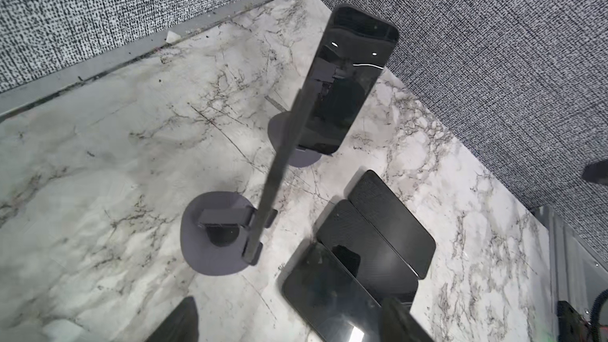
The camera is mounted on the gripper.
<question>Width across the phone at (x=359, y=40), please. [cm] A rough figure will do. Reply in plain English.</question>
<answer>Something like 7 cm.</answer>
